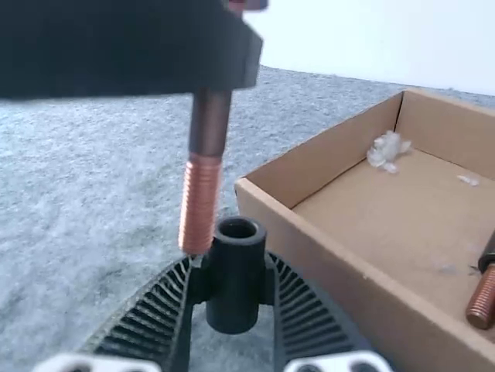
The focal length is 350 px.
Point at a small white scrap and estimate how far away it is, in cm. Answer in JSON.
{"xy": [389, 145], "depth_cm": 23.3}
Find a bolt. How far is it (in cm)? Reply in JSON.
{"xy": [480, 309], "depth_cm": 13.8}
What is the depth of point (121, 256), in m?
0.18
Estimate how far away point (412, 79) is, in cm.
37.9
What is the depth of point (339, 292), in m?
0.13
